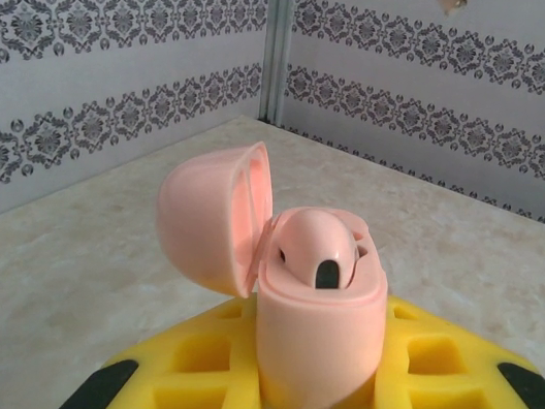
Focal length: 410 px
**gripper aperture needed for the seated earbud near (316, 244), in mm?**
13 mm

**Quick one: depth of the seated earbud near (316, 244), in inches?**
2.4 in

